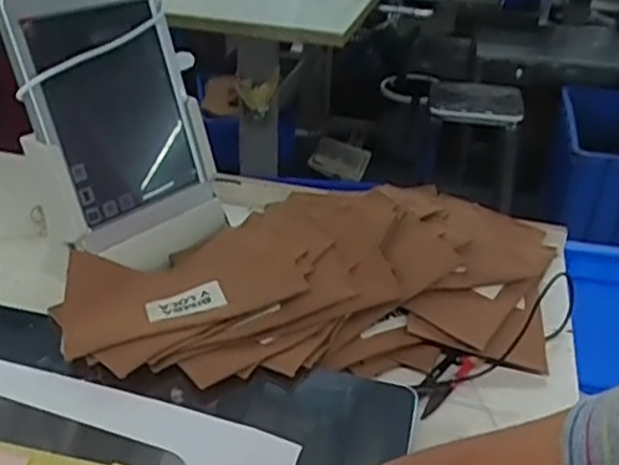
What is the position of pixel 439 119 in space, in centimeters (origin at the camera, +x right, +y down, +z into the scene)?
(41.1, -35.9, 223.9)

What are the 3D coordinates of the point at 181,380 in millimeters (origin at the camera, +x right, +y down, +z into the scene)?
(-87, 101, 475)

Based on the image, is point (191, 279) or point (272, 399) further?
point (191, 279)

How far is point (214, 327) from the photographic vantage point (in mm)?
508

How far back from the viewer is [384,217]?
0.576 metres

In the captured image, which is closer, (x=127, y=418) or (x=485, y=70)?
(x=127, y=418)

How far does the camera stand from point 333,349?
1.707ft

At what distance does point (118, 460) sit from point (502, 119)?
1.936m

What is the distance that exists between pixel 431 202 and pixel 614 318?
273mm

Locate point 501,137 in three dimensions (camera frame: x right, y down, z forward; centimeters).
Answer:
(62.1, -30.7, 229.1)

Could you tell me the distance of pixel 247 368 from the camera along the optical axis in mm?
487

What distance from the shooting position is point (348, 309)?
1.730ft

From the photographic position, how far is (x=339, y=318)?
1.723ft

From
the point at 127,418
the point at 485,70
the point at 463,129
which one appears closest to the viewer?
the point at 127,418

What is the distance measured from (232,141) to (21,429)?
5.966 ft

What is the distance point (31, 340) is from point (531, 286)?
397 mm

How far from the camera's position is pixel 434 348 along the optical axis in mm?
535

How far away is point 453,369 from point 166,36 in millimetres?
378

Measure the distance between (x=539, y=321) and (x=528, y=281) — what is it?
0.045m

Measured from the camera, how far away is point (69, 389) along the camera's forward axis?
0.467 meters

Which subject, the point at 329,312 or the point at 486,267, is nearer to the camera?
the point at 329,312

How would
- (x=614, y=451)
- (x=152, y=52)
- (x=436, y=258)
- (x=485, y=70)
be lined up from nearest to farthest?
1. (x=614, y=451)
2. (x=436, y=258)
3. (x=152, y=52)
4. (x=485, y=70)

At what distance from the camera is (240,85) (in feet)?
6.976
